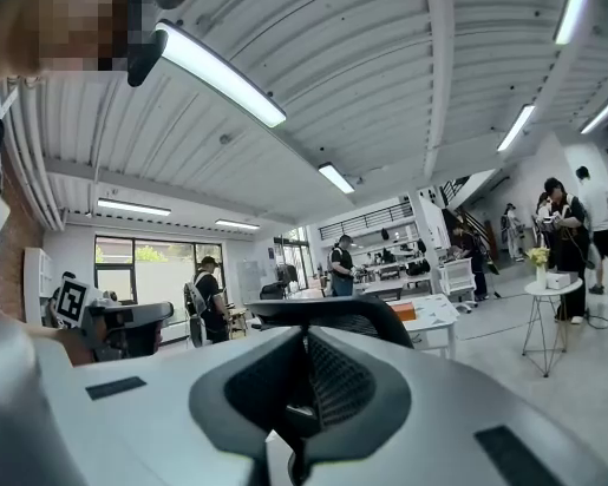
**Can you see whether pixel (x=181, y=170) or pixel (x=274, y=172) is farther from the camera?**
Pixel (x=274, y=172)

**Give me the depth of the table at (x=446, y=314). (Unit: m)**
0.86 metres

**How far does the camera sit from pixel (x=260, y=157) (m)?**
2.43 metres

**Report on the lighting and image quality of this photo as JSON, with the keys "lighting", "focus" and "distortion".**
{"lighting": "bright, from ceiling tube lights and daylight through windows", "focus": "somewhat soft, with little fine detail in the background", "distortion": "strong wide-angle curvature"}

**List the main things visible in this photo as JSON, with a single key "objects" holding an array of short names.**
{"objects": ["people", "office chairs", "white tables", "ceiling lights", "windows", "flowers in a vase", "black-and-white square marker", "staircase", "brick wall", "orange box"]}

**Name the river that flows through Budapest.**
The Danube

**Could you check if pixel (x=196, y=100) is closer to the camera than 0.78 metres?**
No

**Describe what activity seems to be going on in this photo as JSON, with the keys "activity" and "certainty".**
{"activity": "several people standing and working at separate spots around a workshop-like room; the gripper's own task is not clear", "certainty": "low"}

